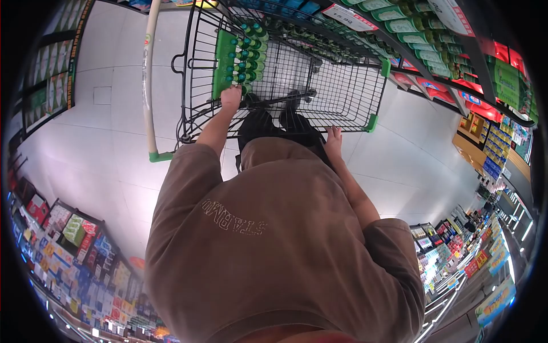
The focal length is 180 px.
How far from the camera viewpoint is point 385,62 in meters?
0.512

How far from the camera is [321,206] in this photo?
0.347 metres

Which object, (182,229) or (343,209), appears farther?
(343,209)

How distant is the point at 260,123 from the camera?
1.162 m

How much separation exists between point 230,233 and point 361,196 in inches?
14.49

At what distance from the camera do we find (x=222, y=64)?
1.739 feet

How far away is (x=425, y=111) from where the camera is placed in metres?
1.330

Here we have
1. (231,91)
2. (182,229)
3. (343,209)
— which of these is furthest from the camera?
(231,91)

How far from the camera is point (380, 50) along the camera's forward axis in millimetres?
496

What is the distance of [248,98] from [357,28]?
22.33 inches

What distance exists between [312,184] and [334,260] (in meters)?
0.193

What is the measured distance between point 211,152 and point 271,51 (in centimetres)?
67.2

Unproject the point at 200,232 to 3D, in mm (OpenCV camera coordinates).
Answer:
(-96, 79, 199)

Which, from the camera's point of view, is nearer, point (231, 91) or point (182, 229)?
point (182, 229)

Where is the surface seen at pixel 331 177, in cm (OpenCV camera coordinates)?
(14.5, 2.0, 44.1)

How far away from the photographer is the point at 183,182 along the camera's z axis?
0.257 metres

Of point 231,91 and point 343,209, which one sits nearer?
point 343,209

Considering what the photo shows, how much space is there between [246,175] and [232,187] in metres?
0.048

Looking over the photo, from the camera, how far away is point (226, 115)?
1.582ft

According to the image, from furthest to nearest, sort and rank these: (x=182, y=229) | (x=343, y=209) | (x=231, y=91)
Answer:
(x=231, y=91), (x=343, y=209), (x=182, y=229)

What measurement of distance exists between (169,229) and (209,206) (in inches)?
2.75

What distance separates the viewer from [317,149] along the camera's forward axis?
0.574 m

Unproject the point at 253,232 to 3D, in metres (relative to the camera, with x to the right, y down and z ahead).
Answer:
(-0.031, 0.088, 0.234)
